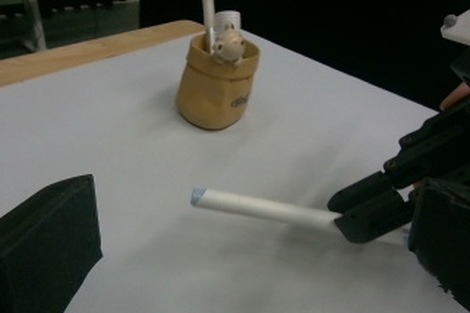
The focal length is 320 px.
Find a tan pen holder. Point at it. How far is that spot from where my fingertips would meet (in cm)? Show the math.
Where the fingertips would meet: pixel (252, 193), depth ~ 11.2 cm
Tan pen holder: pixel (215, 84), depth ~ 30.6 cm
Forward = object depth - fingertip depth = 30.6 - 11.2 = 19.4 cm
Right of the fingertips ~ -1.7 cm
Down from the fingertips ~ -9.4 cm
Straight-line distance = sqrt(forward**2 + right**2 + down**2) = sqrt(19.4**2 + (-1.7)**2 + (-9.4)**2) = 21.6 cm
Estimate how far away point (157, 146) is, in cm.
30.5
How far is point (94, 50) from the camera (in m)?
0.473
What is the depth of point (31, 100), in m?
0.324
